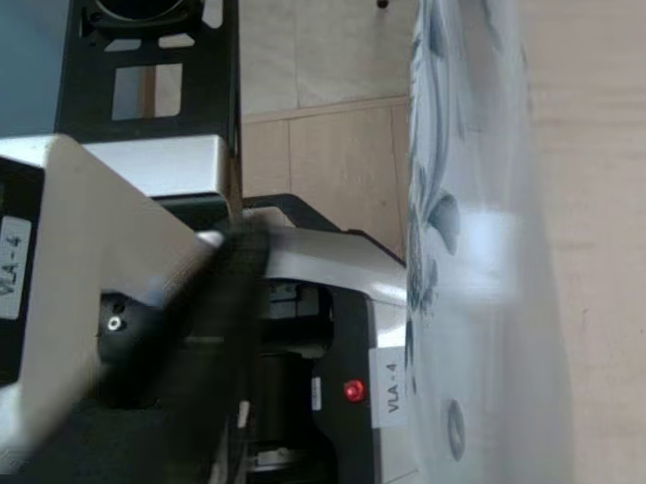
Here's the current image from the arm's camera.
How distant is the surface at (333, 213) from the surface at (321, 192)? 5.3cm
What's the camera depth reading for the surface at (321, 192)? 119.8cm
distance the surface at (55, 174) and the surface at (146, 71) 32.5cm
Find the distance between the surface at (146, 71) and the camera. 59.1cm
Is the surface at (389, 192) less than 53cm from the camera? Return a boolean. false
Camera-to-surface at (55, 174) range? 29.4cm
